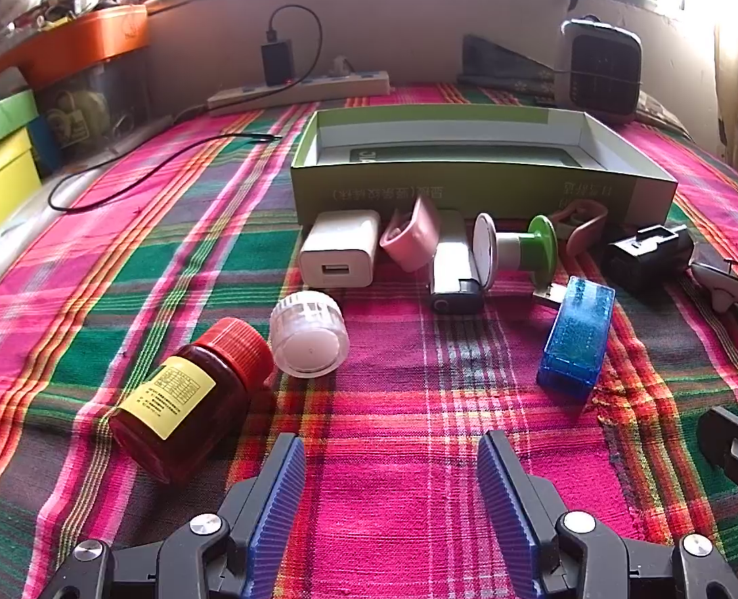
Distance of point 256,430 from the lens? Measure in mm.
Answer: approximately 133 millimeters
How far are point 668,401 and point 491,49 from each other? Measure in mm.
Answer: approximately 599 millimeters
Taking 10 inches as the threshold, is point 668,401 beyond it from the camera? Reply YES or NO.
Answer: NO
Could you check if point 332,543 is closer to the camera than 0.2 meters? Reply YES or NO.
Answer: YES
